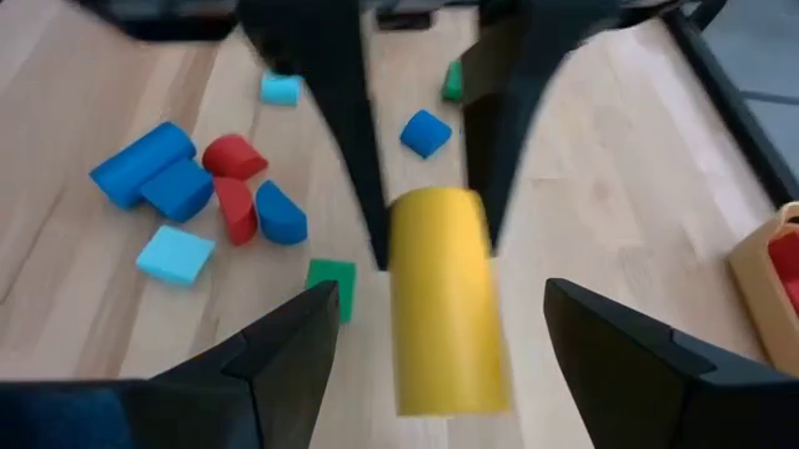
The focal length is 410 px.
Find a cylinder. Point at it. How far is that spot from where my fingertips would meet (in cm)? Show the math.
Where the fingertips would meet: at (439, 295), depth ≈ 10.9 cm
Cylinder: at (446, 299), depth ≈ 10.4 cm
Forward = object depth - fingertip depth = 10.4 - 10.9 = -0.5 cm
Right of the fingertips ≈ 0.1 cm
Down from the fingertips ≈ 0.0 cm
Distance = √(forward² + right² + down²) = √((-0.5)² + 0.1² + 0.0²) = 0.5 cm
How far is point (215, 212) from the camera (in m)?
0.286
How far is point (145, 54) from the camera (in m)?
0.353
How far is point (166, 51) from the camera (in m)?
0.358
